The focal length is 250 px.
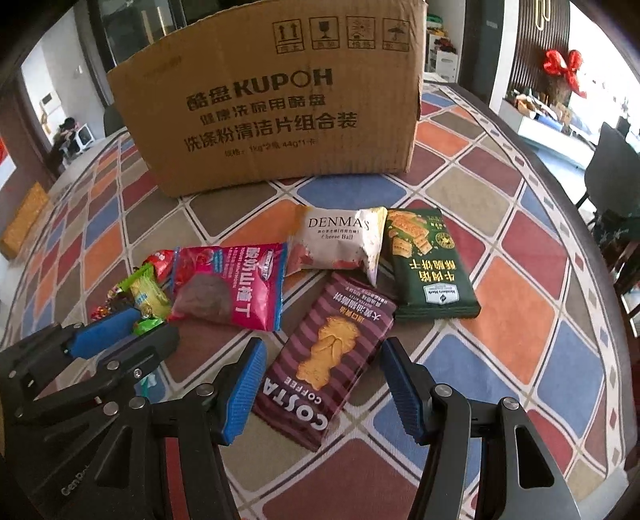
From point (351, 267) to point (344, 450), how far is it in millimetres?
97

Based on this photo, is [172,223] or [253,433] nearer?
[253,433]

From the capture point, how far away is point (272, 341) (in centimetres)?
13.1

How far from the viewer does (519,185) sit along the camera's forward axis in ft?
0.616

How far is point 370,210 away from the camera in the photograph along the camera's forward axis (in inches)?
5.59

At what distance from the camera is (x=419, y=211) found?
16.3cm

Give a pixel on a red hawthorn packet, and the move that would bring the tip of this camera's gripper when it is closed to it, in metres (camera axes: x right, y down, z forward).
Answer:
(232,288), offset (-0.052, -0.029, 0.003)

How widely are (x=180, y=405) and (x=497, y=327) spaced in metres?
0.165

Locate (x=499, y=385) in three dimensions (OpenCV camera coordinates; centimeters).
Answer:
(10.0, 6.2, 10.3)

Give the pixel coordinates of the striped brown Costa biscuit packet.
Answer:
[320, 360]

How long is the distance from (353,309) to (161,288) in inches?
5.28

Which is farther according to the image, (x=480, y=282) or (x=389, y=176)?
(x=389, y=176)

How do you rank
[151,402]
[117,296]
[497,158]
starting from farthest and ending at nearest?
[497,158]
[117,296]
[151,402]

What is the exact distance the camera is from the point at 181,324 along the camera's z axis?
0.140 metres

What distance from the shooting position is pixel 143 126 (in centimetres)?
12.9

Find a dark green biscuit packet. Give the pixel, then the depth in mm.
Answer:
(428, 263), 131 mm

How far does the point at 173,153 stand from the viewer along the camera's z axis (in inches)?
6.24

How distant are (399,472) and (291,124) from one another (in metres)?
0.221

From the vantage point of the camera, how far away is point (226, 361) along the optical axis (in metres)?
0.127

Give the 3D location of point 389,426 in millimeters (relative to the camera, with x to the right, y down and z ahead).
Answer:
(33, 75, 103)
